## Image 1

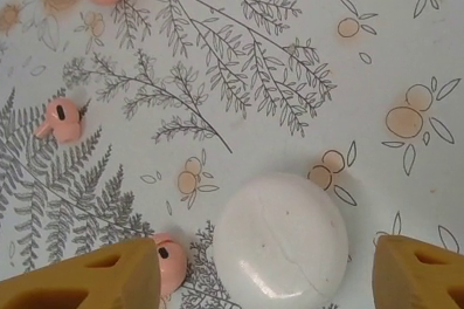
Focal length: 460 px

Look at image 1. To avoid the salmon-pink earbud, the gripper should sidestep right.
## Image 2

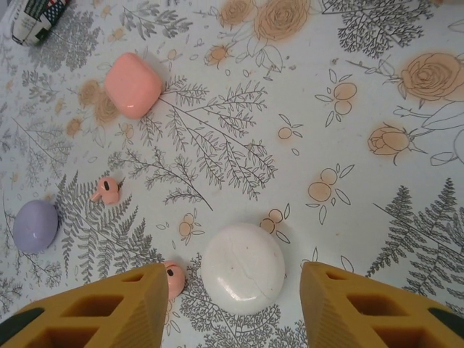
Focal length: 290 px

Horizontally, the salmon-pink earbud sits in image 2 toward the left.
